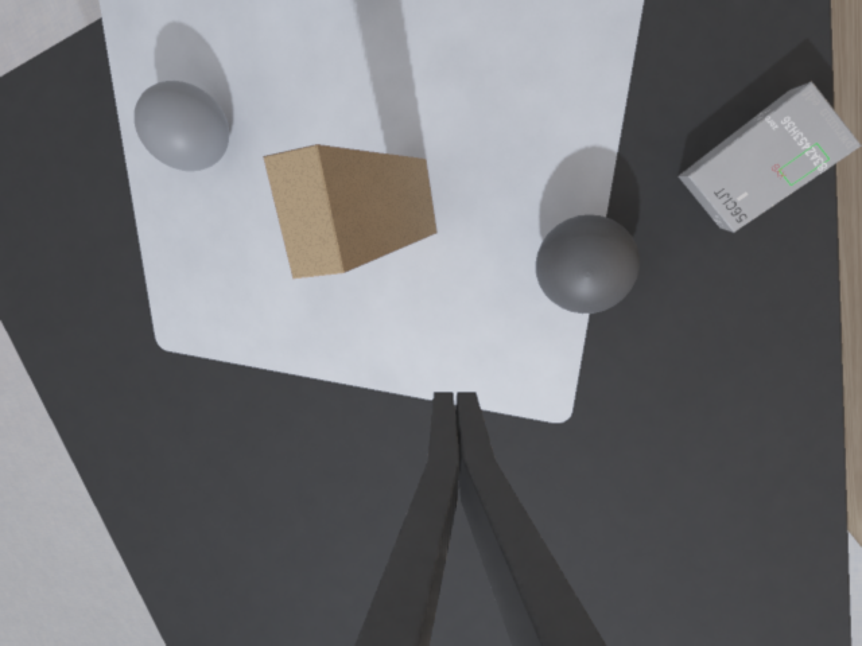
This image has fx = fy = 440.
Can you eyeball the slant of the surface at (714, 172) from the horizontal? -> 0 deg
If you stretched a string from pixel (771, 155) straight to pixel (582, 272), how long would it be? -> 13 cm
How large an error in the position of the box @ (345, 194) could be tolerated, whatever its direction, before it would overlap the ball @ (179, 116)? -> 14 cm
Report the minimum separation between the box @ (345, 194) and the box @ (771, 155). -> 17 cm
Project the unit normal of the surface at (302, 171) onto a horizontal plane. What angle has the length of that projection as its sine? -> 0 deg
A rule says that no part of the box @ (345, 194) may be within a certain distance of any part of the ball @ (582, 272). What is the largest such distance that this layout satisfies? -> 8 cm
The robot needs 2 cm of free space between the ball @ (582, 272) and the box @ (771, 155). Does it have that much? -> yes
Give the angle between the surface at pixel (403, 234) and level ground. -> 90 deg
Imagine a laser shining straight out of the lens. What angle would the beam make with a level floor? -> 66 deg
